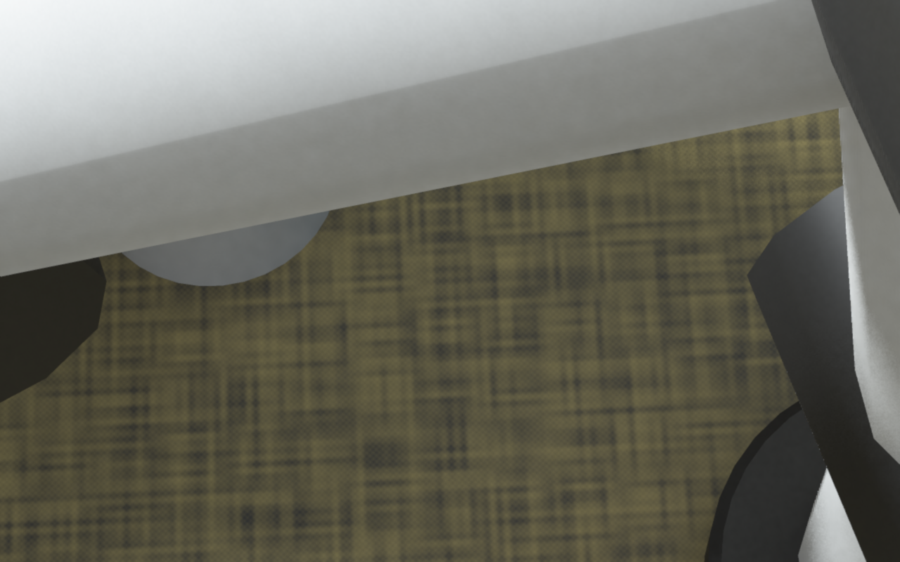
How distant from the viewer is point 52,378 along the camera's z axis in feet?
2.963

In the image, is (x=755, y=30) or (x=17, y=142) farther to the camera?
(x=17, y=142)

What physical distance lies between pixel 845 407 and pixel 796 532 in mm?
183

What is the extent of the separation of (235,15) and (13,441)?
1.597ft

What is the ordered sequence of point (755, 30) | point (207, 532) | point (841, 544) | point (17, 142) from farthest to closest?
point (207, 532) → point (841, 544) → point (17, 142) → point (755, 30)

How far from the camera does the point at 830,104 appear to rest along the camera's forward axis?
1.341 ft

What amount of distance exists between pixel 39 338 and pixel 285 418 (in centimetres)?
33.6

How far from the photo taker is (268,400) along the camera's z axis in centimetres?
89.8

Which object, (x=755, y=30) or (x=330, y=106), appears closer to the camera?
(x=755, y=30)

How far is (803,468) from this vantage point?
848mm

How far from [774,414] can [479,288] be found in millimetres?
111

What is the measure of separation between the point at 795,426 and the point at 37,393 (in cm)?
26.1

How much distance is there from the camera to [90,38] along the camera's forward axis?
1.485 feet

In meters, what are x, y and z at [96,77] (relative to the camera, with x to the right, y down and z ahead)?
(-0.062, -0.036, 0.455)

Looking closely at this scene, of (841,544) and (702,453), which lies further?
(702,453)

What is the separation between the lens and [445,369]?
2.957 ft

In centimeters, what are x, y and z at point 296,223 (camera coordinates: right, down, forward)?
(-5.3, -2.0, 89.7)

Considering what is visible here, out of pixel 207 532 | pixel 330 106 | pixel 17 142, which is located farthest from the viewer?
pixel 207 532

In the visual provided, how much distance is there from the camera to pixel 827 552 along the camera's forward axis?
0.777 m

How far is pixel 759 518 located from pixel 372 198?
0.403m

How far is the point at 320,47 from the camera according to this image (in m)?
0.427

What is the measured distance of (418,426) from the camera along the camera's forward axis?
0.894 m

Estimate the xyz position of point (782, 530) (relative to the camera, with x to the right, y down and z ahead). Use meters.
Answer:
(0.107, 0.080, 0.841)
